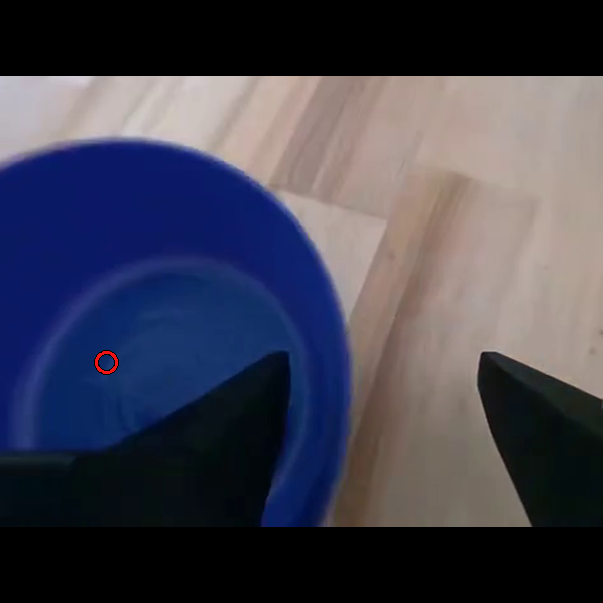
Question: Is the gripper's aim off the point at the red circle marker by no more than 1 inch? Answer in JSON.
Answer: {"result": false}

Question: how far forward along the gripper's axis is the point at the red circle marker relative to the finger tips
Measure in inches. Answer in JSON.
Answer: {"result_in": 0.8}

